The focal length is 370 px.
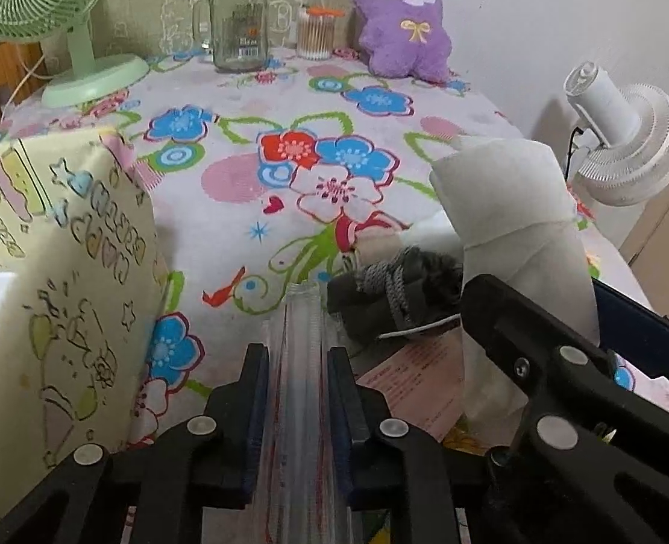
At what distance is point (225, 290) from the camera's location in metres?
0.20

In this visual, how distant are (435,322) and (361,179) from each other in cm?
16.4

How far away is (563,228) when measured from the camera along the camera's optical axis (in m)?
0.10

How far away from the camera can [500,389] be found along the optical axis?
103mm

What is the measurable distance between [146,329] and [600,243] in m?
0.35

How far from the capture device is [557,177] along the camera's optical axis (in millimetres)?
107

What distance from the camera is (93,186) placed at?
0.351 feet

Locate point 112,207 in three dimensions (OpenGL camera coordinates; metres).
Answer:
(-0.084, 0.024, -0.121)

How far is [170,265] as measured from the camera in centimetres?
20.6

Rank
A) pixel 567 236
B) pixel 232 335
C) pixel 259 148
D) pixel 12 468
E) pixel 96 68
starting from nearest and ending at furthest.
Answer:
pixel 12 468 < pixel 567 236 < pixel 232 335 < pixel 259 148 < pixel 96 68

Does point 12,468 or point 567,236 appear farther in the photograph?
point 567,236

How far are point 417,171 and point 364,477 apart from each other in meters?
0.27

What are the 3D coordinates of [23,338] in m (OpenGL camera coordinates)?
(-0.078, -0.018, -0.069)

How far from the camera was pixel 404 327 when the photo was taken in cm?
15.3

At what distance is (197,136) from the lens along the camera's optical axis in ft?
1.01

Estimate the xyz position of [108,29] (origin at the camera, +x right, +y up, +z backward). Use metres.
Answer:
(-0.368, 0.409, -0.437)

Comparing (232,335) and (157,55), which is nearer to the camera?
(232,335)

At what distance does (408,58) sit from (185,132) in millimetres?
315

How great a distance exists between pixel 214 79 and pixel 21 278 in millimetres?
424

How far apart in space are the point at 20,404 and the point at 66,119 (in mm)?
427

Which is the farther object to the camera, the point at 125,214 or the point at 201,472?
the point at 125,214

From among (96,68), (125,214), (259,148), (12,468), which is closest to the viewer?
(12,468)

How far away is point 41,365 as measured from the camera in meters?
0.07
